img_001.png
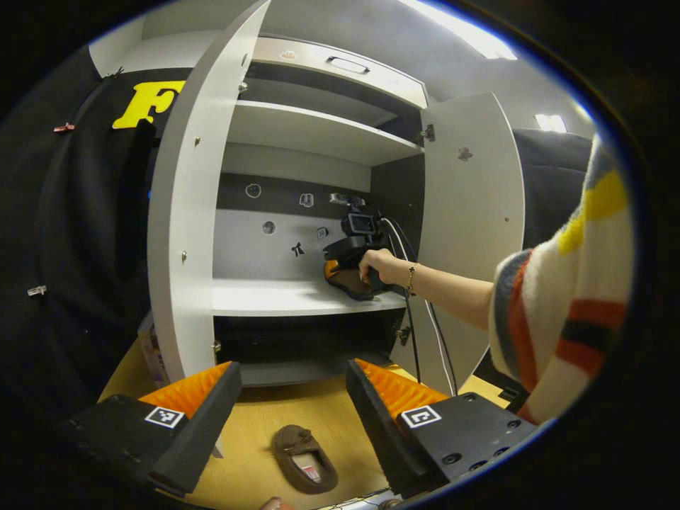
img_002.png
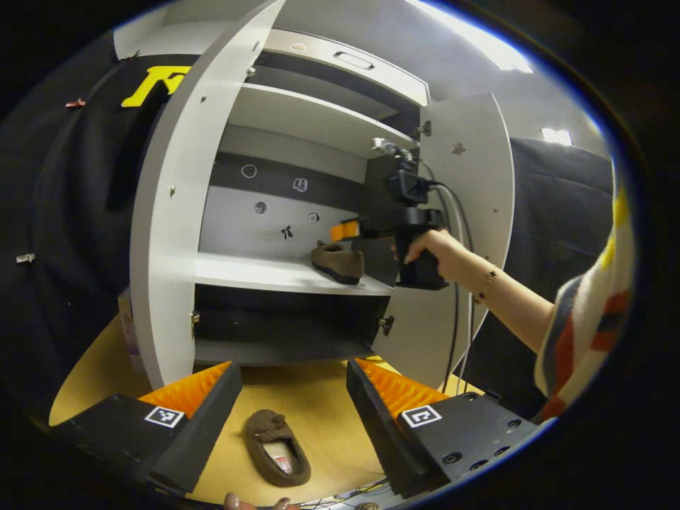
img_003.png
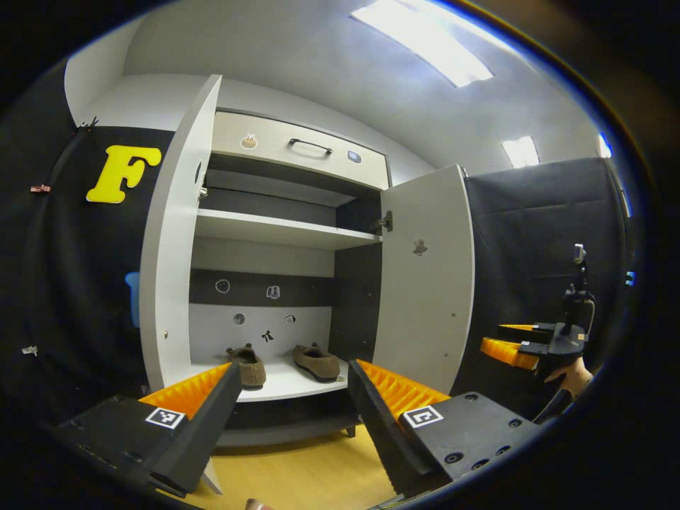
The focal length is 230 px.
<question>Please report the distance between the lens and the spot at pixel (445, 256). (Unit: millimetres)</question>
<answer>Depth: 453mm.</answer>
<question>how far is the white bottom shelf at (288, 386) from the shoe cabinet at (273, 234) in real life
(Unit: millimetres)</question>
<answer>I get 471mm.</answer>
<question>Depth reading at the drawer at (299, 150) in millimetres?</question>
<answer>I'd say 528mm.</answer>
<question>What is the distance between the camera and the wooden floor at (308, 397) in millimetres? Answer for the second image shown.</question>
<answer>That's 490mm.</answer>
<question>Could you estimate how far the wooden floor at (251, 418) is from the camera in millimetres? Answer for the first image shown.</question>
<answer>I'd estimate 392mm.</answer>
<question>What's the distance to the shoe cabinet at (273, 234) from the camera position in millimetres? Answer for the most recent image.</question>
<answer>591mm from the camera.</answer>
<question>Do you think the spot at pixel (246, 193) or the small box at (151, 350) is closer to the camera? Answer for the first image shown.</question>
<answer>The small box at (151, 350) is the nearer one.</answer>
